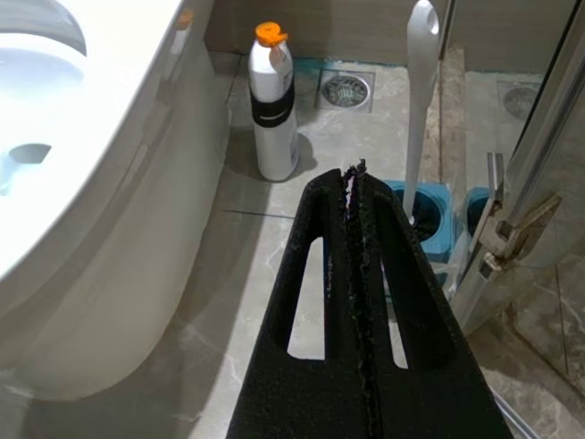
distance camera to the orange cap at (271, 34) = 28 in
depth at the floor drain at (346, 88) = 41 in
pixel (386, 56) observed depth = 42 in
